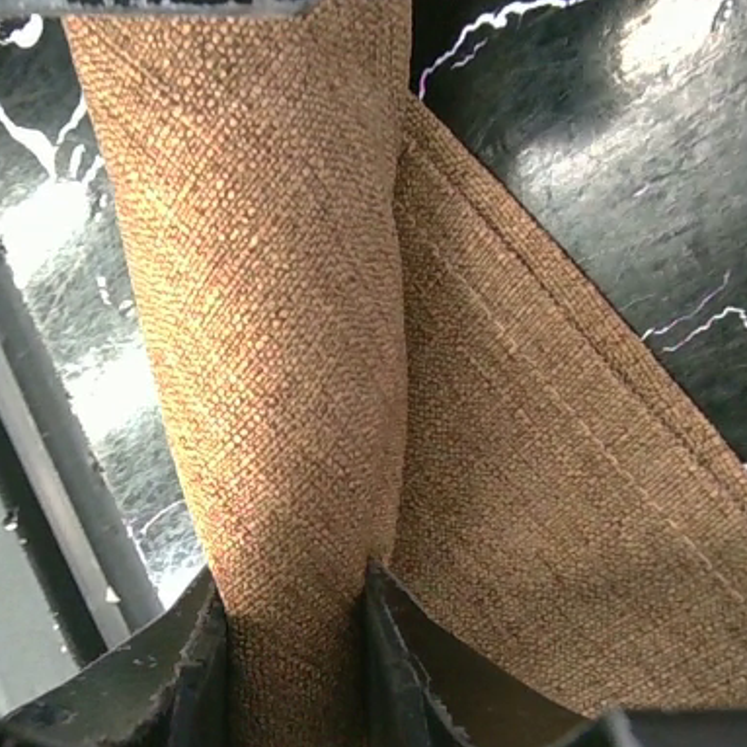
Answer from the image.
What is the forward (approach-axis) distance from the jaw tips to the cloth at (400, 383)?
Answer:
0.3 inches.
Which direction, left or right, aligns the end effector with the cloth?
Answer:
Right.
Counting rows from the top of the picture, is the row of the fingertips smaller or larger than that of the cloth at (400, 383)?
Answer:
Larger.
